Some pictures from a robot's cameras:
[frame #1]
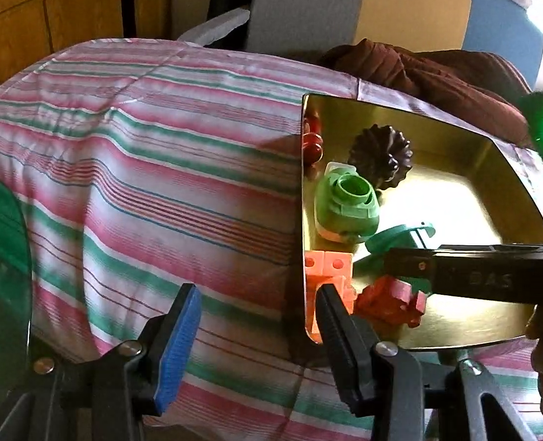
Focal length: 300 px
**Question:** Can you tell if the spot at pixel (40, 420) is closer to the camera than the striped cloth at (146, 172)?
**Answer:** yes

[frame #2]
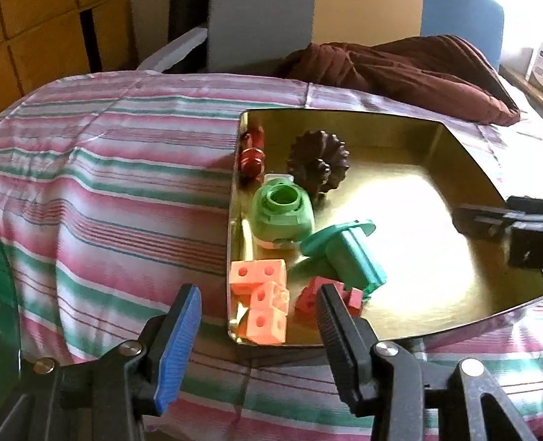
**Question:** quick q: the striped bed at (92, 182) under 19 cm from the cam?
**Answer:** no

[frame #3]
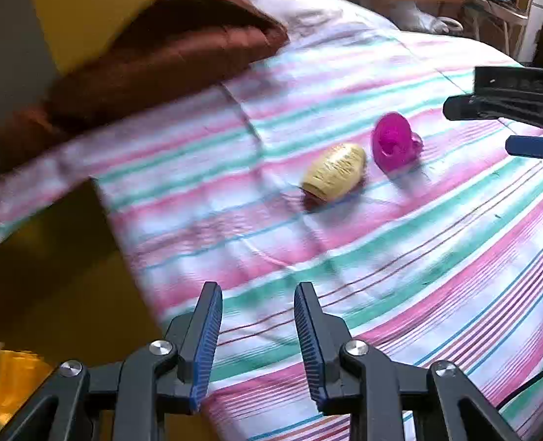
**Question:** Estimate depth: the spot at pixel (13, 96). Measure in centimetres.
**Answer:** 60.0 cm

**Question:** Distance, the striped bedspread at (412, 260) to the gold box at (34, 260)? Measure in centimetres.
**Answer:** 34.5 cm

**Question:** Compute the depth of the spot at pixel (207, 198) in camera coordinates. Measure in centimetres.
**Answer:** 27.1 cm

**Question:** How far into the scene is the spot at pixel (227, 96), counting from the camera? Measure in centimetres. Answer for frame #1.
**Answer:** 39.8 cm

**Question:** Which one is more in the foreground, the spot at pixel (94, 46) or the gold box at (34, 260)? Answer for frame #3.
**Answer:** the gold box at (34, 260)

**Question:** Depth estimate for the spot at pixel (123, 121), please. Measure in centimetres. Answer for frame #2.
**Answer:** 42.5 cm

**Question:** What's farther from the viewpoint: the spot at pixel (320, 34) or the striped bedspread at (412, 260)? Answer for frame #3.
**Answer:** the spot at pixel (320, 34)

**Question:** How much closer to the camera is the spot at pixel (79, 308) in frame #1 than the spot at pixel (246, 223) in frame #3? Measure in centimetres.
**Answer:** 6.7 cm

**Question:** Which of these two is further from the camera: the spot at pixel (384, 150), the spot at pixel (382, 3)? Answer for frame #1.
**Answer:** the spot at pixel (382, 3)

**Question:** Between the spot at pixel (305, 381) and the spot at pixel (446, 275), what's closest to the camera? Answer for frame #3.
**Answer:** the spot at pixel (305, 381)

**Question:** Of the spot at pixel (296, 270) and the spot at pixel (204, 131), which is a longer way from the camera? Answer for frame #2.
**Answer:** the spot at pixel (204, 131)

